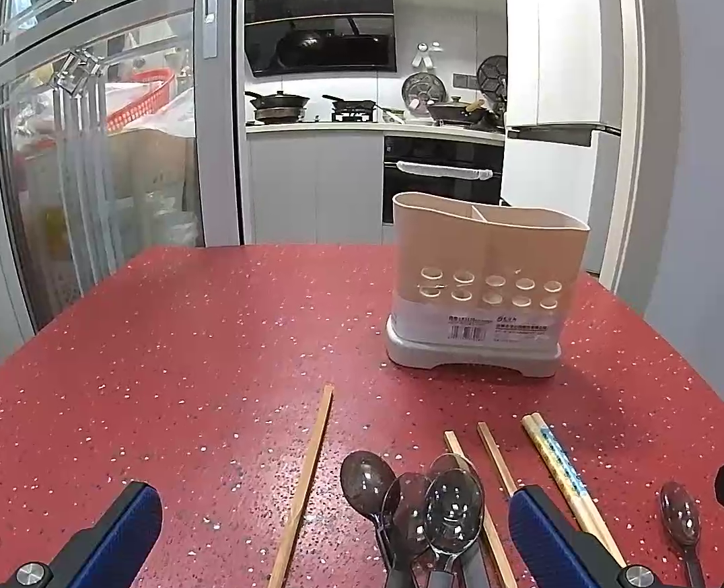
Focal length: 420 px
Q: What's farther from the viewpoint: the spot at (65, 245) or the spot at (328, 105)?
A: spot at (328, 105)
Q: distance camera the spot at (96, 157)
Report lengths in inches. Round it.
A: 26
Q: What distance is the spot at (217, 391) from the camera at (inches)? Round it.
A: 11
